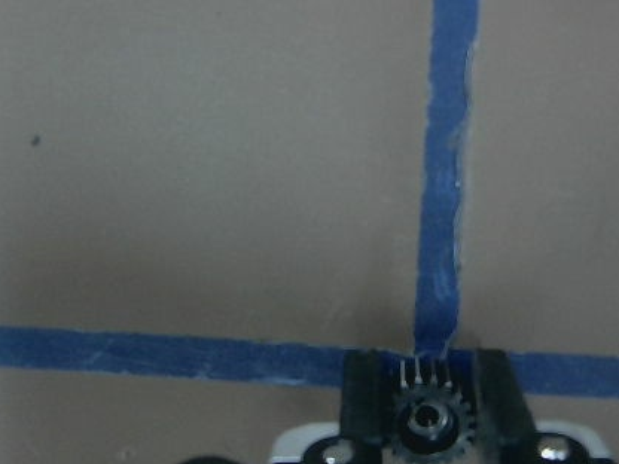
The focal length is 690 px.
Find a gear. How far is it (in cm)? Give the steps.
Position in the image: (418, 406)
Endpoints: (395, 410), (471, 418)
Size in pixels = sqrt((471 - 395)^2 + (418 - 410)^2) = 76 px
True size: about 1.4 cm
Distance = focal length * true size / size in pixels = 690 * 1.4 / 76 = 12.7 cm
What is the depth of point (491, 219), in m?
0.156
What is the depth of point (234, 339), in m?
0.161
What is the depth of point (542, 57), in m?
0.152
